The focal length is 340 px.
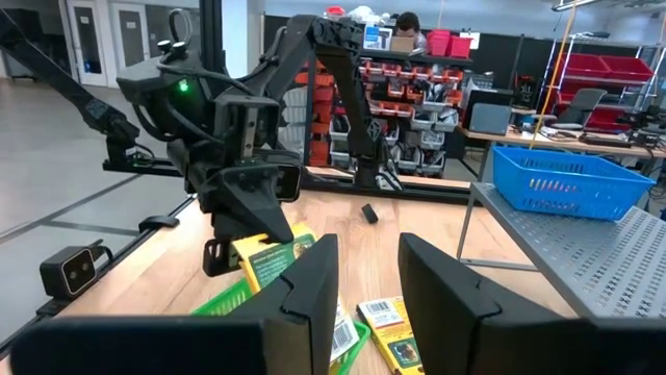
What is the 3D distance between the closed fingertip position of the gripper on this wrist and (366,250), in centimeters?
46.3

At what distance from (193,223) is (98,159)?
331.7 cm

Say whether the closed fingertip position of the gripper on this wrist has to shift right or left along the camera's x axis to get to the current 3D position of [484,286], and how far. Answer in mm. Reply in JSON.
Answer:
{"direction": "right", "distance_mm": 20}

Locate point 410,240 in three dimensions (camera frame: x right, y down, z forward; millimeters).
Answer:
(22, 15, 98)

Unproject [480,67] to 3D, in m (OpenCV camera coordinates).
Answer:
(2.056, -1.730, 4.726)

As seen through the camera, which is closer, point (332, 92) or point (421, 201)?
point (421, 201)

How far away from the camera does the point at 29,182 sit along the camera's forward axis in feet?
8.552

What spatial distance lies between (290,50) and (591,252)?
0.421 m

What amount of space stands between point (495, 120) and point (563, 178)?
2044mm

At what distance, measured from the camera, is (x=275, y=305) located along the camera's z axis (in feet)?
0.199

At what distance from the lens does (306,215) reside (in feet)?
2.211

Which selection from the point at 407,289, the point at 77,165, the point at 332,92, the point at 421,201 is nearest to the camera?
the point at 407,289

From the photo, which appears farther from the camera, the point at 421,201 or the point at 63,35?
the point at 63,35

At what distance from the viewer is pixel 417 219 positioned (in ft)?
2.282

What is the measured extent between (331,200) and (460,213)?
0.290m

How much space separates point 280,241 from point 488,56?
17.347 ft

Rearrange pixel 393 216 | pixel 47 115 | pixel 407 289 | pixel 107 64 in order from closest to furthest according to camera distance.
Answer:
pixel 407 289
pixel 393 216
pixel 47 115
pixel 107 64

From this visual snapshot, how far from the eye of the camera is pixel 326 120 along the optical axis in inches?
113.03

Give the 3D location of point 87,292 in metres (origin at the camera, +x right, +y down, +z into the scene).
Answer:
(-0.305, 0.127, 0.409)

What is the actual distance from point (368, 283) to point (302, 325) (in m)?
0.441

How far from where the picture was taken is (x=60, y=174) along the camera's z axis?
2.815 metres

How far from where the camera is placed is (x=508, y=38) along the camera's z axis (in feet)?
15.055

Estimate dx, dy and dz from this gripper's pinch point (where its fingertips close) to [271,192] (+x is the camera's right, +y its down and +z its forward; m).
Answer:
(-0.067, -0.016, 0.188)

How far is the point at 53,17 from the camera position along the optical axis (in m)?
4.768

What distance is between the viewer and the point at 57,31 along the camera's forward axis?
482.2cm

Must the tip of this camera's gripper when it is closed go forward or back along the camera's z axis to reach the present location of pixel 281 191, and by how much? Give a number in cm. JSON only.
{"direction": "forward", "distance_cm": 26.0}

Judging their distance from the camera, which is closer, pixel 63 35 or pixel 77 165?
pixel 77 165
